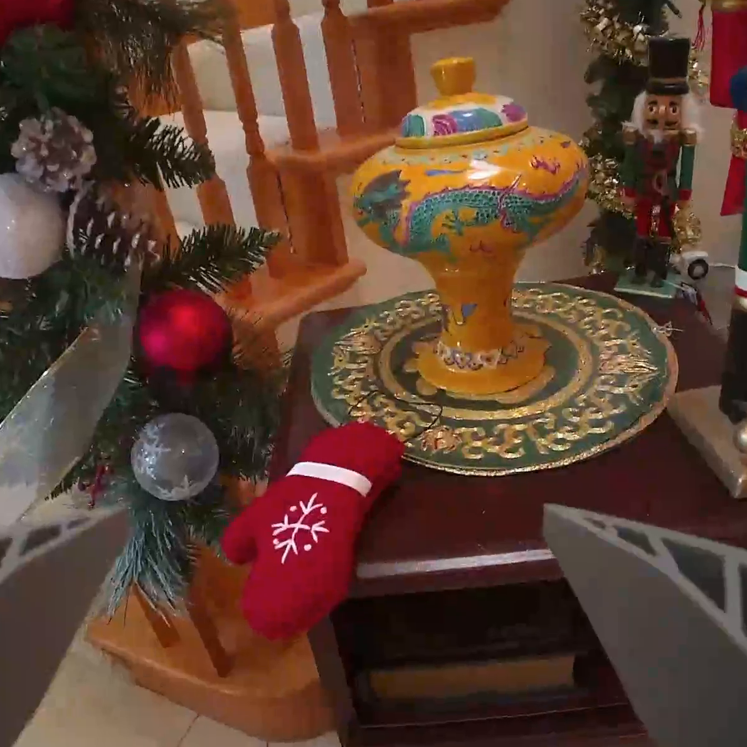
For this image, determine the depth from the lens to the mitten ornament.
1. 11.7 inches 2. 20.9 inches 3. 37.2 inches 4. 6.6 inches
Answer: 1
